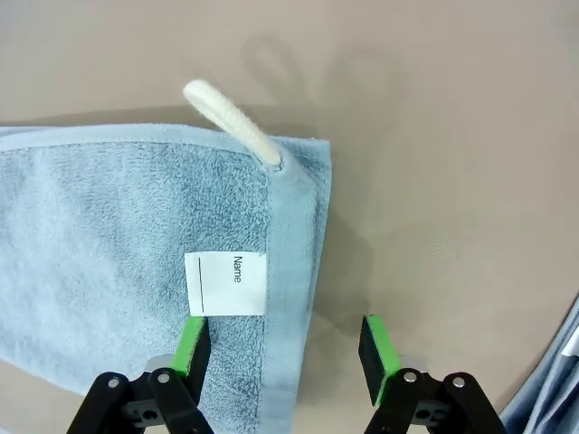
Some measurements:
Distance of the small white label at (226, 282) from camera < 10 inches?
yep

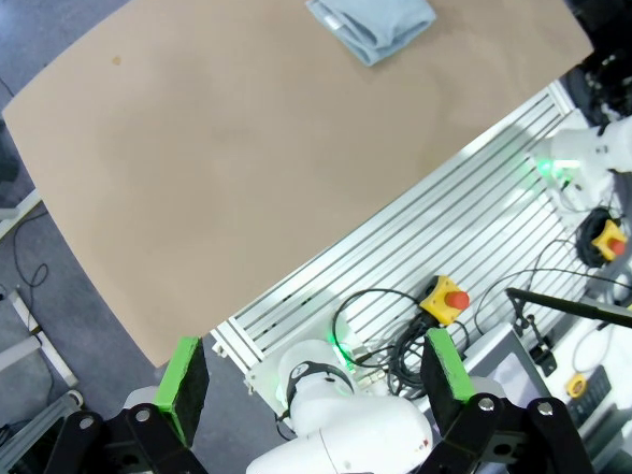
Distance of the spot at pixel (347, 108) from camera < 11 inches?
nope

